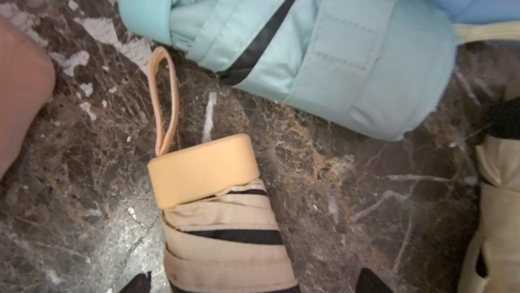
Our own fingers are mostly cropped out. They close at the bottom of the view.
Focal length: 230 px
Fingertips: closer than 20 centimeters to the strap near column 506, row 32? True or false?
true
